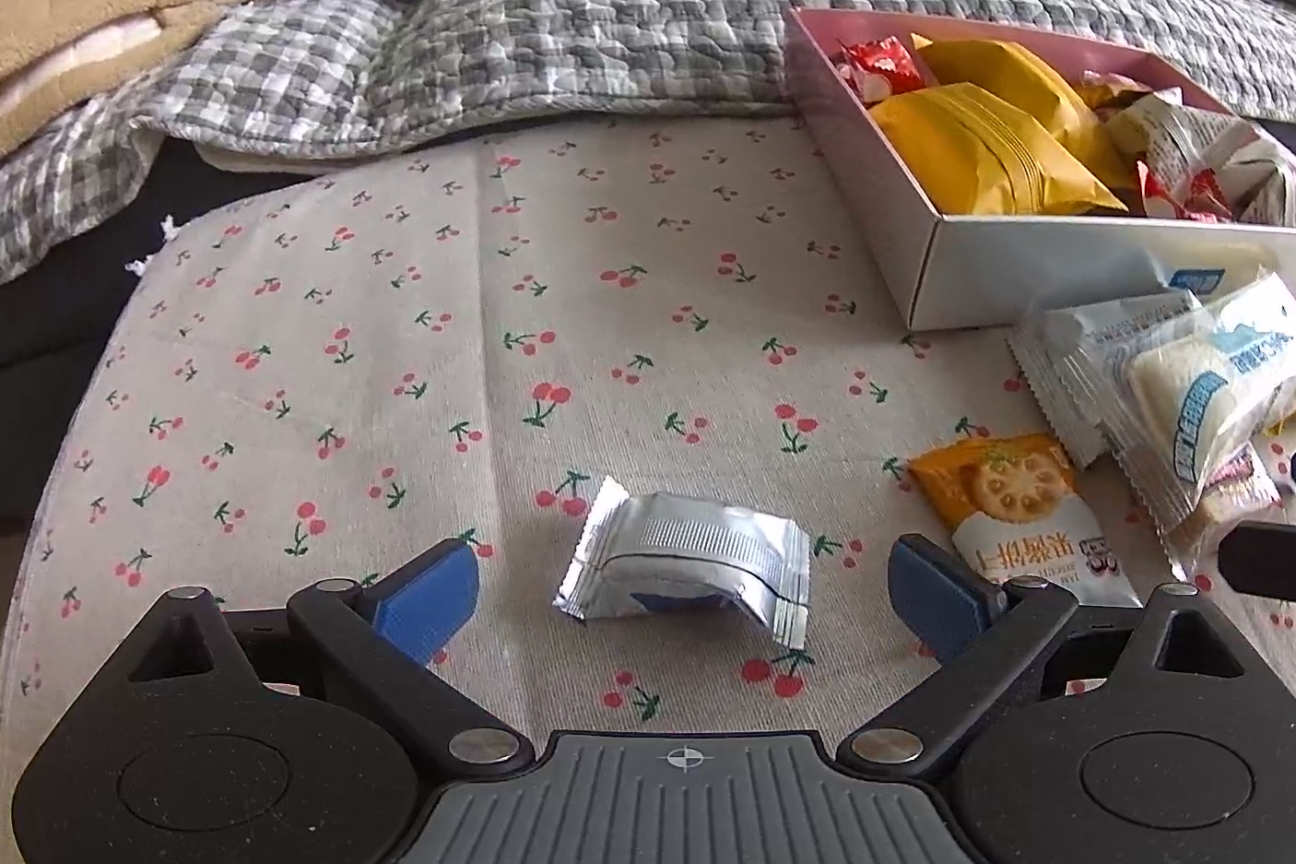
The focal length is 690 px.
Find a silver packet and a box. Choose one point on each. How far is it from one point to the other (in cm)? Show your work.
Silver packet: pixel (647, 555), depth ≈ 13.9 cm
Box: pixel (954, 272), depth ≈ 20.6 cm
Gap across the image ≈ 11.6 cm
Depth gap = 20.6 − 13.9 = 6.7 cm
Total distance = √(gap across the image² + depth gap²) = √(11.6² + 6.7²) = 13.4 cm
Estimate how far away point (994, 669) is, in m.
0.073
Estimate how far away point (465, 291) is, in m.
0.255
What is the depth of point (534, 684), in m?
0.152
